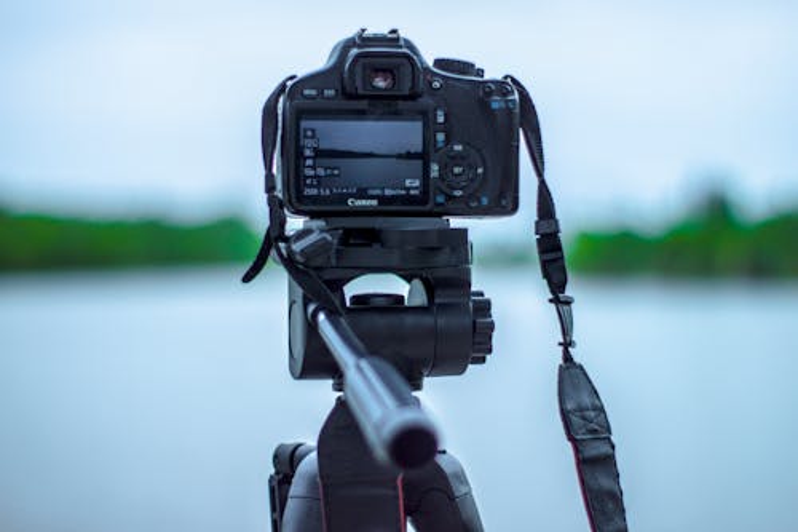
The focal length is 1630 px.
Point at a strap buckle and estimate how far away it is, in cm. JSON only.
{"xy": [564, 318], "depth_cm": 93.4}
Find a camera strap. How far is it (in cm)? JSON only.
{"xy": [280, 213], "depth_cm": 88.5}
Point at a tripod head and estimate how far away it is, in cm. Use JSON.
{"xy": [391, 318], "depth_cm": 88.9}
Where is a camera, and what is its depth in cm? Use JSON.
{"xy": [399, 136], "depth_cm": 89.8}
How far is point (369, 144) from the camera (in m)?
0.896
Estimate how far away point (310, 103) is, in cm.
89.3
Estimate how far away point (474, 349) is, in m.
0.908
